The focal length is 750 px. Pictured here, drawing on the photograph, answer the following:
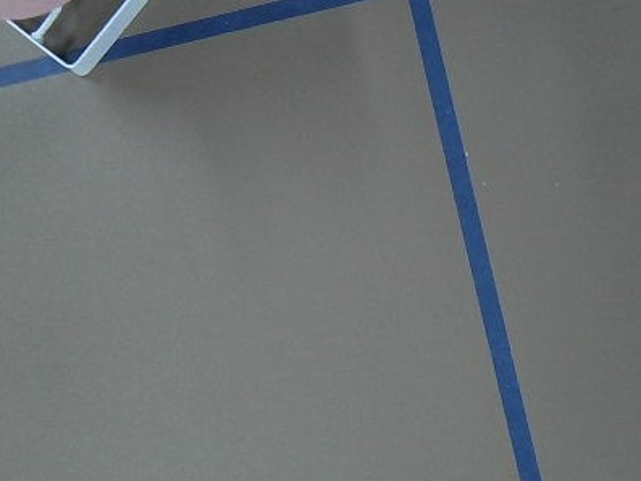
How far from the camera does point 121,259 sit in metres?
0.380

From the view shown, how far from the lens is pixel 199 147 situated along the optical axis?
14.94 inches

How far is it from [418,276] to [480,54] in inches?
4.46

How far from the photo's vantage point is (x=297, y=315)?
0.369 metres

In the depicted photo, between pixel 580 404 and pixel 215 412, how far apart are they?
0.178 metres

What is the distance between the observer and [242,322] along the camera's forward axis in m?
0.372

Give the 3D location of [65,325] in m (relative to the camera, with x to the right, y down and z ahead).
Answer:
(-0.125, 0.042, 0.381)

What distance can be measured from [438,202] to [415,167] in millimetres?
21

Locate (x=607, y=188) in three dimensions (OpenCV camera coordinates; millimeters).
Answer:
(140, -26, 356)

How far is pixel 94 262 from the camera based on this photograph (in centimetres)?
38.2

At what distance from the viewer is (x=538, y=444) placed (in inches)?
13.90

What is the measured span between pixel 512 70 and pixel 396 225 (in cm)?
9.5

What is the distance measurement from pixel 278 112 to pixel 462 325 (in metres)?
0.138

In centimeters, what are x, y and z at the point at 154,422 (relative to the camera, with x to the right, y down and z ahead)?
(-8.1, 8.9, 37.4)

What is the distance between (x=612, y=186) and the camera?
35.6 cm

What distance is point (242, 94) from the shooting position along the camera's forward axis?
0.379 m

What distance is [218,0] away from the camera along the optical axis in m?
0.383

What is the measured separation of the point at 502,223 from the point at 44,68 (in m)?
0.239
